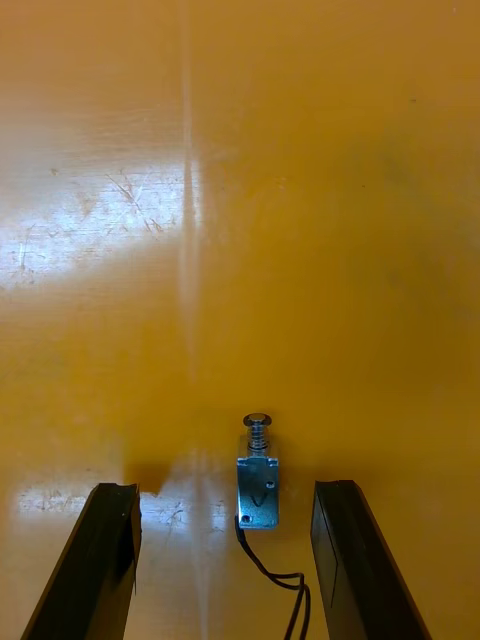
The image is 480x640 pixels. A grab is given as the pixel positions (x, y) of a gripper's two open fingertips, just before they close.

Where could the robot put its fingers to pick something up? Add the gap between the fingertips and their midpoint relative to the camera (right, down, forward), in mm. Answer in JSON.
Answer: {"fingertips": [[194, 462], [320, 465]], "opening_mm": 34, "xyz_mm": [7, 41, 104]}

